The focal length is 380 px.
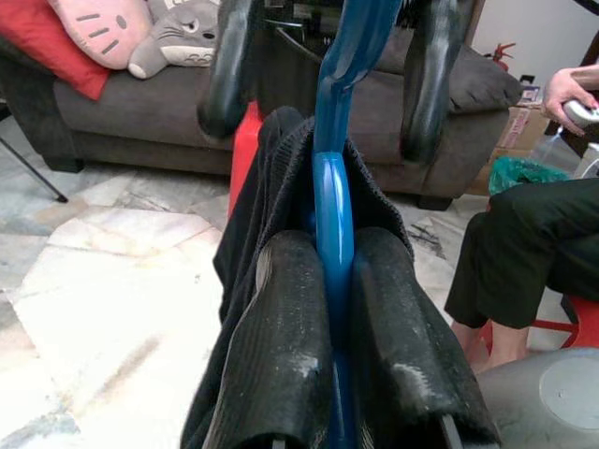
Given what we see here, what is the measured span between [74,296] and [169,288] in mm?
241

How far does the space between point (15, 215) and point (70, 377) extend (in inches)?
26.16

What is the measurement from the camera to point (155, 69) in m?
1.288

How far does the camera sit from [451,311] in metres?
0.897

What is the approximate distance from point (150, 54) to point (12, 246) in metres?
0.741

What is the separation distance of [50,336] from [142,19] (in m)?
1.054

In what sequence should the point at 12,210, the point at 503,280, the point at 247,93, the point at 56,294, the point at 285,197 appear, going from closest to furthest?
1. the point at 285,197
2. the point at 247,93
3. the point at 503,280
4. the point at 56,294
5. the point at 12,210

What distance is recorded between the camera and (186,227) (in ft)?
4.182

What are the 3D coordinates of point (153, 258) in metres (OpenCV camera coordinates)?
(-0.452, 0.096, 1.143)

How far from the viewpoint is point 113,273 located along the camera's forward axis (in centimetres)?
107.5

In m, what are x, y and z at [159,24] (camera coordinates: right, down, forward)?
(-0.500, -0.709, 1.305)

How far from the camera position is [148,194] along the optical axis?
1388 mm

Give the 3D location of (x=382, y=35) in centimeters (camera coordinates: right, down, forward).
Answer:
(1.5, -3.6, 7.1)

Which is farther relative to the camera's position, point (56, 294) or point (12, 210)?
point (12, 210)

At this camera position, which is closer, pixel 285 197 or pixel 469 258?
pixel 285 197

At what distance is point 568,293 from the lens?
2.433ft

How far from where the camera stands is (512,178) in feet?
4.269

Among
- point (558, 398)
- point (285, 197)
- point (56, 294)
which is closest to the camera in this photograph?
point (285, 197)

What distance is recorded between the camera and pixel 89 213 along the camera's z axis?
126.0cm

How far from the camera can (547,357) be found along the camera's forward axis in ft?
0.939

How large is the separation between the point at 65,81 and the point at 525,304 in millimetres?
1454

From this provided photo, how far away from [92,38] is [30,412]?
103.7 centimetres

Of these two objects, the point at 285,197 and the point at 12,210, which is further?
the point at 12,210
